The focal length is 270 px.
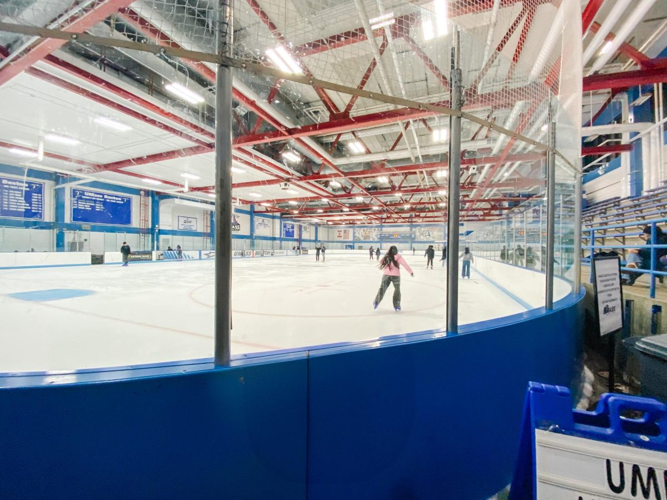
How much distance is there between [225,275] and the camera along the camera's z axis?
114 centimetres

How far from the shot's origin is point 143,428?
100 cm

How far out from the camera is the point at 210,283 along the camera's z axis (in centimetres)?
777

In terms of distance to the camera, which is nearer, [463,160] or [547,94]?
[547,94]

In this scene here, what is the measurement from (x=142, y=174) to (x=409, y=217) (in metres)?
23.1

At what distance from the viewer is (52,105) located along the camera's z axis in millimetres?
5746

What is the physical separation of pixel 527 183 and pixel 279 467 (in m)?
6.05

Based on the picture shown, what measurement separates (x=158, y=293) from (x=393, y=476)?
20.9 feet

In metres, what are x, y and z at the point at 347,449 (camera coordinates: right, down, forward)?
(0.06, 0.94, 1.25)

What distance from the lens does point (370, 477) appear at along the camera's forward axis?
50.8 inches

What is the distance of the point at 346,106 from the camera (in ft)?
17.1

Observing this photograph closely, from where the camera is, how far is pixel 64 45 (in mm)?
1289

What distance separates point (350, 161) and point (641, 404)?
9.12 meters

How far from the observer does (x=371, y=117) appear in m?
5.86

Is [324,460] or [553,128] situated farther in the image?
[553,128]

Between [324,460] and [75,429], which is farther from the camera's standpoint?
[324,460]

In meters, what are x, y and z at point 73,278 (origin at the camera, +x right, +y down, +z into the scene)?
(-8.52, 0.94, 8.69)

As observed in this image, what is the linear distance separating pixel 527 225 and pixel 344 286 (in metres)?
4.80

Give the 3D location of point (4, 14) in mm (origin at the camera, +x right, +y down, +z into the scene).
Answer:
(-1458, -1046, 1177)

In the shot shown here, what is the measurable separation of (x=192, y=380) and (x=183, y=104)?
231 inches

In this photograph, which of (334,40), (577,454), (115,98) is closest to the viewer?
(577,454)

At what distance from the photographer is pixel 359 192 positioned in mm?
15062

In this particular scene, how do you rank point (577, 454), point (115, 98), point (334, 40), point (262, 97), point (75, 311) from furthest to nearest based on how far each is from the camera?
point (115, 98), point (75, 311), point (262, 97), point (334, 40), point (577, 454)
